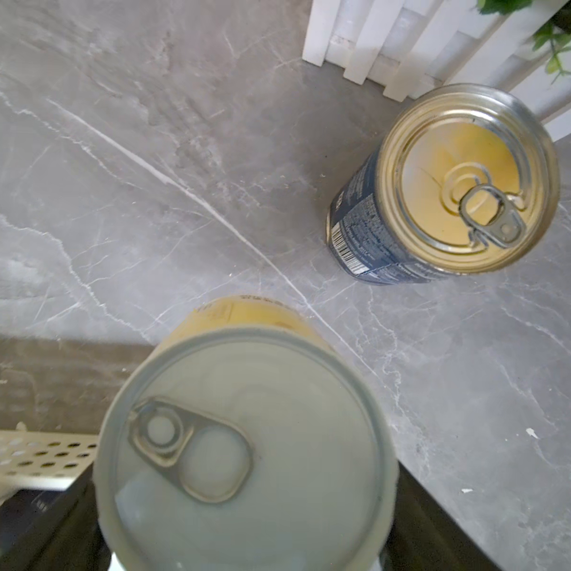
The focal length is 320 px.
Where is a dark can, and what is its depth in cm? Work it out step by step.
Location: (445, 207)
Opposite edges: (381, 145), (521, 256)
Apparent span = sqrt((521 - 381)^2 + (256 - 145)^2) = 179 px
Actual span ≈ 8.4 cm
Depth = focal length * actual span / apparent span = 320 * 8.4 / 179 = 15.0 cm
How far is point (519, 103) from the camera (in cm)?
15.5
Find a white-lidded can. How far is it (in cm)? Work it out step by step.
Location: (248, 465)
Opposite edges: (101, 433), (388, 433)
Apparent span = 388 - 101 = 287 px
Actual span ≈ 7.0 cm
Depth = focal length * actual span / apparent span = 320 * 7.0 / 287 = 7.8 cm
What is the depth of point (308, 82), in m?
0.273
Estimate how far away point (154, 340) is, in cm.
26.5
